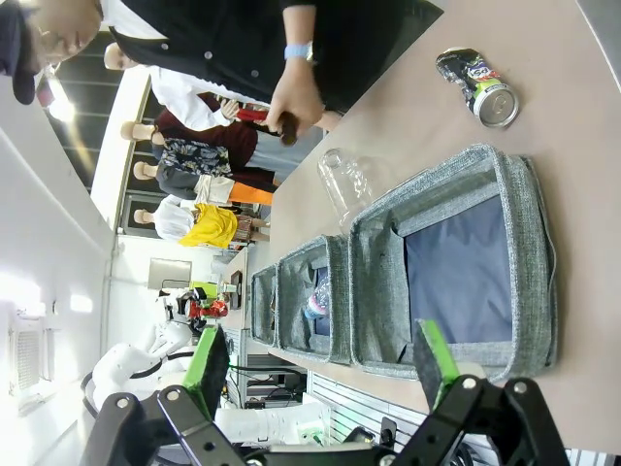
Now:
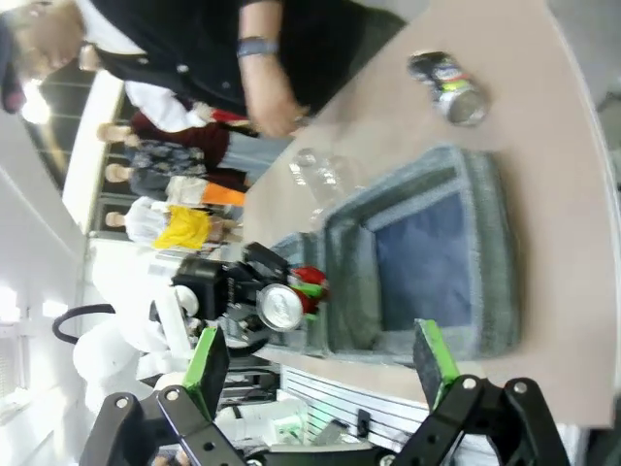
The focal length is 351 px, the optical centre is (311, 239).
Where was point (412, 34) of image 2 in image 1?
[443, 30]
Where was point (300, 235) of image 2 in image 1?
[328, 238]
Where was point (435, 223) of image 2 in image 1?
[467, 230]
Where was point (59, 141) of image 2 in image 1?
[84, 138]
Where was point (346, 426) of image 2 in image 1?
[371, 435]
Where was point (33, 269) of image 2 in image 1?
[59, 265]
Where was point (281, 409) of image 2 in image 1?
[305, 412]
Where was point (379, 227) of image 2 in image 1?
[410, 232]
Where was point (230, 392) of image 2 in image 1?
[254, 390]
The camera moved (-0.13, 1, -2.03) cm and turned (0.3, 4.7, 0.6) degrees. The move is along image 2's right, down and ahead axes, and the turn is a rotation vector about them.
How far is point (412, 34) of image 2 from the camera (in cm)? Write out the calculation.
Match in image 1: (443, 30)
Lens distortion: too large to triangulate
Depth ≈ 50.4 cm
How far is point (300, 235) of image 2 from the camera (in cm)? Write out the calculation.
Match in image 1: (328, 238)
Lens distortion: small
Corrected for the turn = (328, 238) rotated by (-0.3, -4.7, -0.6) degrees = (299, 240)
Shift in y = 240 - 235 = 5 px, too small to triangulate
Depth ≈ 61.3 cm
